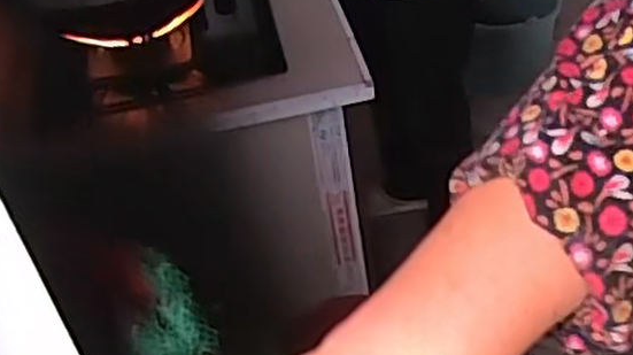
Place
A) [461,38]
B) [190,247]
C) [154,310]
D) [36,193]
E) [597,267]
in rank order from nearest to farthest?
1. [597,267]
2. [154,310]
3. [36,193]
4. [190,247]
5. [461,38]

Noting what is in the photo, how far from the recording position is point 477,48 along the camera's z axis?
1969 mm

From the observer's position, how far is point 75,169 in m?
1.260

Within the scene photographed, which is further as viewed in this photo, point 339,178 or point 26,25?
point 339,178

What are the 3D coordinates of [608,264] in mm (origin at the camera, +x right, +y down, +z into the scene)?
(99, 30, 278)

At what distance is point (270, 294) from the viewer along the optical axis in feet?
4.712

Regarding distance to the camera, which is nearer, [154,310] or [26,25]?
[154,310]

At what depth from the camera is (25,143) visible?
3.994ft

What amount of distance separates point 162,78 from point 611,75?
110.1 centimetres

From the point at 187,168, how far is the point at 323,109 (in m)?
0.237

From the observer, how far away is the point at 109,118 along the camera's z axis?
1.270 meters

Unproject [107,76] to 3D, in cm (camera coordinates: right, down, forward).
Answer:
(-31.6, -15.3, 129.4)

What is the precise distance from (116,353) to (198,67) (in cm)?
87.7

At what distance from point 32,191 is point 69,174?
2.27 inches

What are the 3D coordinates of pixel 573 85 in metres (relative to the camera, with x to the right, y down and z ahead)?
(0.093, -0.033, 0.298)

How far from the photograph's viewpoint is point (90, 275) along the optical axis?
51.6 cm

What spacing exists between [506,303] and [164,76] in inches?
43.68

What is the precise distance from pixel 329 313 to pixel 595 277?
122.3 cm

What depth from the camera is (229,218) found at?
53.83 inches

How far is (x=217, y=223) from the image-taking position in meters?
1.369

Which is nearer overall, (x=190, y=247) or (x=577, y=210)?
(x=577, y=210)

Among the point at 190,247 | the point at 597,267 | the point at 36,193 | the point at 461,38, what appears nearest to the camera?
the point at 597,267

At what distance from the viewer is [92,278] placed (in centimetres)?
51.5
